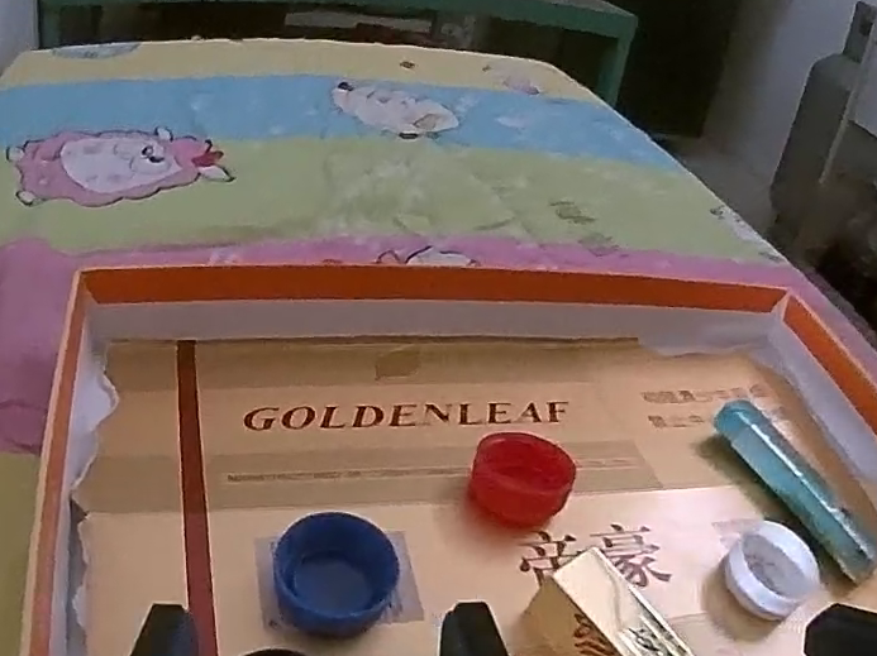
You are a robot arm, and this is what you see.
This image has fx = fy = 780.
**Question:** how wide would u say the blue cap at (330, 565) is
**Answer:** The blue cap at (330, 565) measures 0.031 metres across.

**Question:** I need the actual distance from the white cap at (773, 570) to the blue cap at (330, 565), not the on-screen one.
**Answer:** From the white cap at (773, 570) to the blue cap at (330, 565) it is 0.135 metres.

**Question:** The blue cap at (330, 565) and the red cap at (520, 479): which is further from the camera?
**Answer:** Of the blue cap at (330, 565) and the red cap at (520, 479), the one with the larger depth is the red cap.

